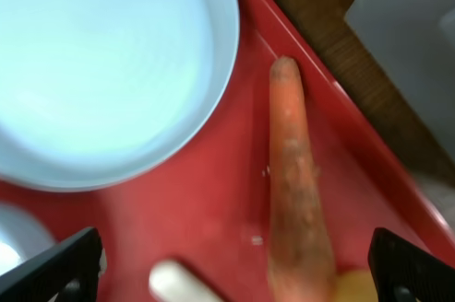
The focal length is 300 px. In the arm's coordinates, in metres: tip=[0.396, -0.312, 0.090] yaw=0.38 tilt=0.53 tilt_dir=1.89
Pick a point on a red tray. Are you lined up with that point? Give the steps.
Red tray: pixel (185, 214)
Going straight down, the gripper lands at: (231, 201)
Error right in the image ≈ -0.029 m
Error up in the image ≈ -0.007 m
Image right, in the arm's axes = (cos(yaw), sin(yaw)) = (cos(0.38), sin(0.38)) = (0.929, 0.371)
Image up, in the arm's axes = (-sin(yaw), cos(yaw)) = (-0.371, 0.929)
Move = error right * image right + error up * image up = -0.029 * (0.929, 0.371) + (-0.007) * (-0.371, 0.929) = (-0.024, -0.017) m
Target = tip + move = (0.396, -0.312) + (-0.024, -0.017) = (0.372, -0.329) m
Length of the move = sqrt((-0.024)^2 + (-0.017)^2) = 0.029 m
Lined up (within 0.02 m)? 0.029 >= 0.02, so no
